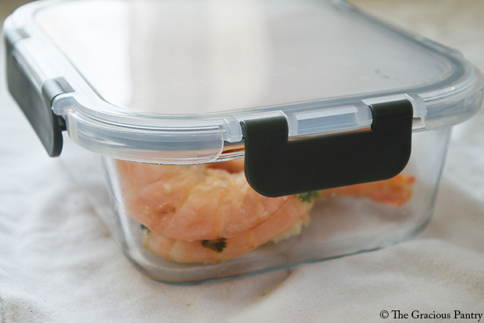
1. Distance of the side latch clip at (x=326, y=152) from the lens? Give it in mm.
263 mm
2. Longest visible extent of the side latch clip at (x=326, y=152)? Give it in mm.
55 mm
